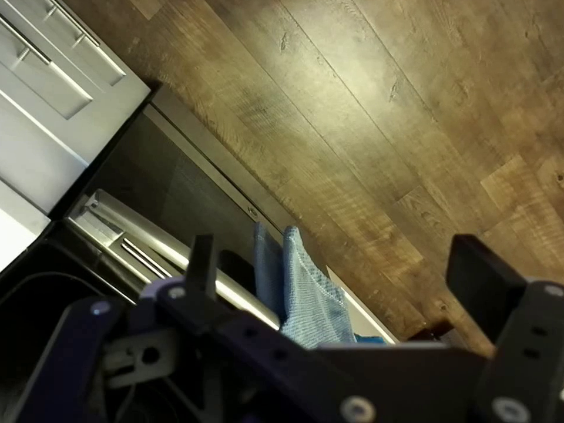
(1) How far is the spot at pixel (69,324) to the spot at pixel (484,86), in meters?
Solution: 1.507 m.
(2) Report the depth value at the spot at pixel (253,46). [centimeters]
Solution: 125.5 cm.
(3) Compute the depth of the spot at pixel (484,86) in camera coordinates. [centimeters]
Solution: 138.2 cm.
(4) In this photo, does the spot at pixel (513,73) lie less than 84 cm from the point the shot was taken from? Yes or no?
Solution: No.
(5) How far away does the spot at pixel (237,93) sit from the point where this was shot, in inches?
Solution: 51.5 in.
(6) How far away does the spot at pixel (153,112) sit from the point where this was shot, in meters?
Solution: 1.040 m.
